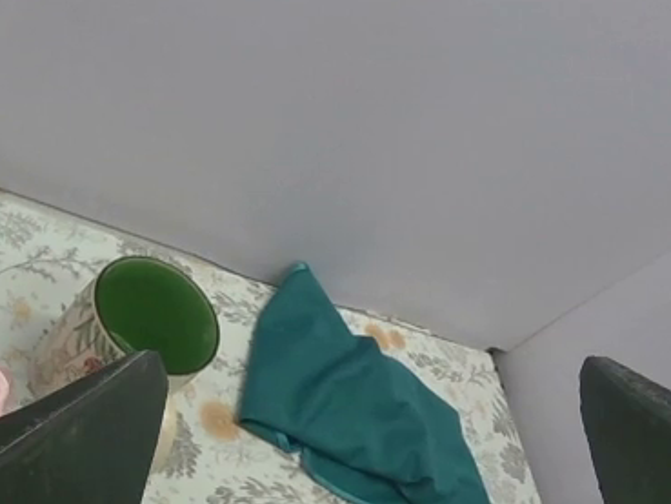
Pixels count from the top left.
Could you estimate how far the surface at <526, 175> is from the camera in centimeters? Answer in JSON. -> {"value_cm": 78.9}
Could you estimate how far the surface at <135, 108> is from the camera in centimeters? Answer in JSON. -> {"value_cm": 62.4}
Could you estimate how far the surface at <579, 353> is from the camera in centimeters? Answer in JSON. -> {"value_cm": 100.8}
Could you estimate how far the surface at <322, 84> is from the camera in centimeters? Answer in JSON. -> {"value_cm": 64.4}
Could you estimate how far the surface at <473, 381> is from the camera in centimeters? Answer in JSON. -> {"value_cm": 98.7}
Could you estimate how far the surface at <311, 490> is from the camera in centimeters? Answer in JSON. -> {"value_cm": 67.3}
How far away from the viewer does the surface at <193, 352> sit in centimeters? Answer in JSON. -> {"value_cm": 54.2}
